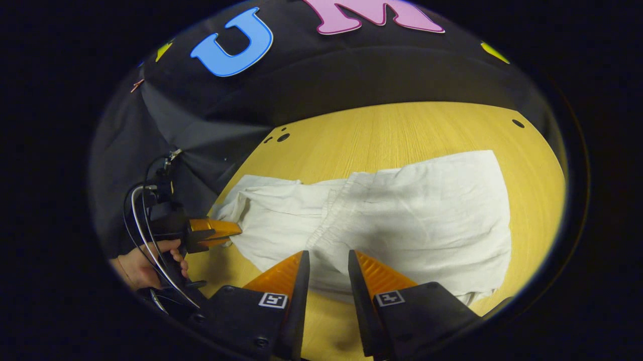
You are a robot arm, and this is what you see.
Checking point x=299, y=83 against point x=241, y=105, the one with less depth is point x=299, y=83.
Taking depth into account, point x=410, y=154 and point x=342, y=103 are 354 mm apart.
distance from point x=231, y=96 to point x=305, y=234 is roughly 634 mm
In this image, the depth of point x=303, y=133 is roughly 544 mm.
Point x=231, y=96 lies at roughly 472 mm from the camera.
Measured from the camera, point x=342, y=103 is 508 mm away.
